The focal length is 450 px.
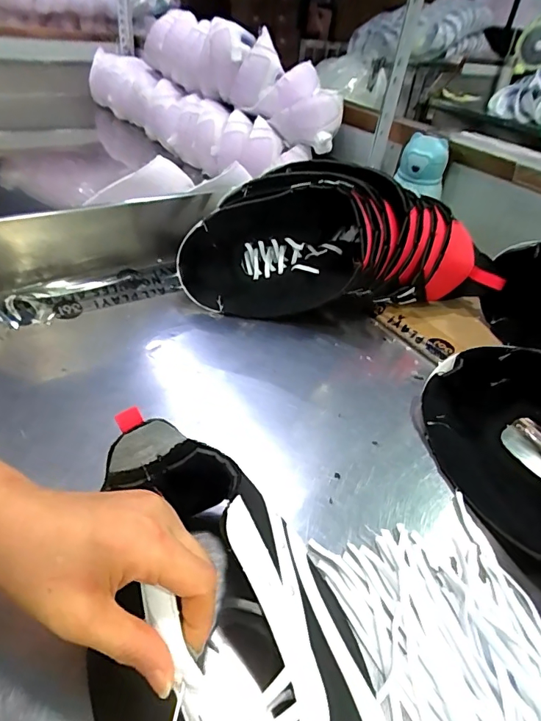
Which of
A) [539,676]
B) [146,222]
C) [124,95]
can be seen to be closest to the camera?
[539,676]

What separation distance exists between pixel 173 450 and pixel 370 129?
777 millimetres

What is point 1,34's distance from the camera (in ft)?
4.934

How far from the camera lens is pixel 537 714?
0.263m

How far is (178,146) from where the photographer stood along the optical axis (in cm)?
100.5

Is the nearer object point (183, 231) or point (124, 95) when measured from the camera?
point (183, 231)

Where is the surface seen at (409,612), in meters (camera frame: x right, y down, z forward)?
(0.095, 0.173, 0.307)

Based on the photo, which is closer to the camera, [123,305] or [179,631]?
[179,631]

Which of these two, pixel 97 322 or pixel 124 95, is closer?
pixel 97 322

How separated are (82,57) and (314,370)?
4.929 ft

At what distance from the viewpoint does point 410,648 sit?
0.294 meters

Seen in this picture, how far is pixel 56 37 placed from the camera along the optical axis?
146.8cm

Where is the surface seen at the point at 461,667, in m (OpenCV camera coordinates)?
(0.121, 0.195, 0.284)

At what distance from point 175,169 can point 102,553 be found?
0.624m

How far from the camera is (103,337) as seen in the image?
1.752 ft

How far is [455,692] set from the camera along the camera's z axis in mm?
275

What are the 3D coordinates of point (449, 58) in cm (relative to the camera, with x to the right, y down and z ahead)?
(91.1, -153.9, 228.3)

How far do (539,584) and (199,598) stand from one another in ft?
0.881

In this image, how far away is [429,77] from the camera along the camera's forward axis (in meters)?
2.295

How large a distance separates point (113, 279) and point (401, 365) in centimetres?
39.7

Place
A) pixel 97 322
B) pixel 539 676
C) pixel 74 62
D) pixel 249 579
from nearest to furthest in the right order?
pixel 249 579
pixel 539 676
pixel 97 322
pixel 74 62

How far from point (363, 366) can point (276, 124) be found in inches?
21.57

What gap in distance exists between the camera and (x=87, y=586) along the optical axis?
8.29 inches
